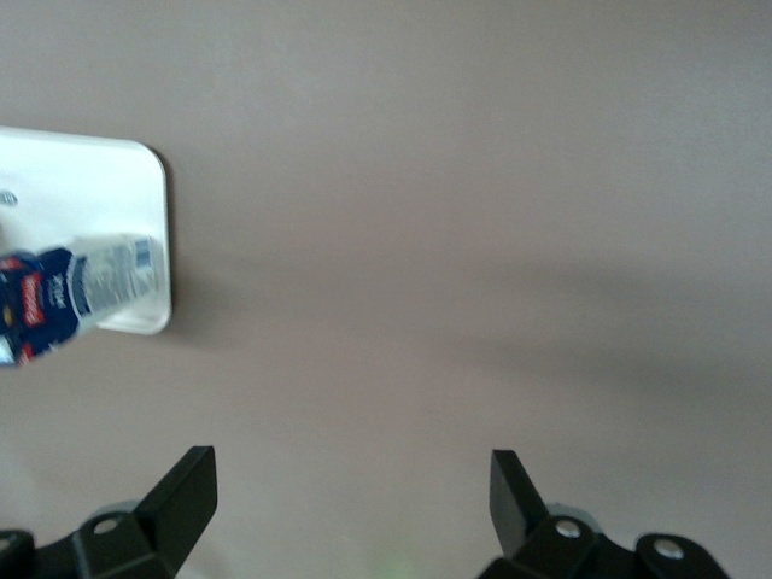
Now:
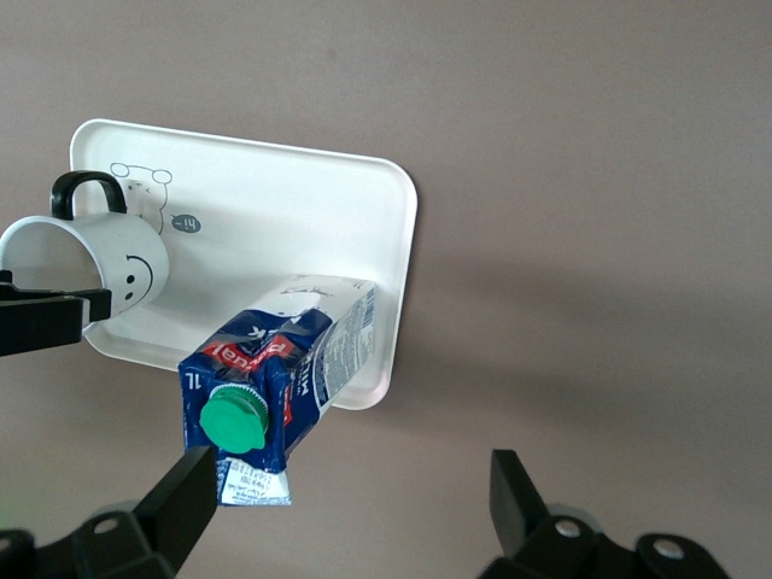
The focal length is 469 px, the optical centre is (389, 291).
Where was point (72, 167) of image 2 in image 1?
out of view
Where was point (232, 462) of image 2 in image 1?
out of view
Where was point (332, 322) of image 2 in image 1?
[73, 255]
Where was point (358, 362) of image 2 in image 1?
[135, 292]
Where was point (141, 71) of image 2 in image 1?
out of view
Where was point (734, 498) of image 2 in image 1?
[420, 376]
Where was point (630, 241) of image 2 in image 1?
[313, 192]
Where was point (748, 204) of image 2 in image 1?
[383, 160]
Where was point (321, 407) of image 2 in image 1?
[82, 317]
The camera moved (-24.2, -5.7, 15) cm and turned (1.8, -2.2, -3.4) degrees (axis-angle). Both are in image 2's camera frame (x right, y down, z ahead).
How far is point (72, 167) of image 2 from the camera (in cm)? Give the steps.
In image 1: out of view, so can't triangulate
Estimated depth ≈ 41.9 cm
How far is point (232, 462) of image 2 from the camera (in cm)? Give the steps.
In image 1: out of view, so can't triangulate
Estimated depth ≈ 23.9 cm
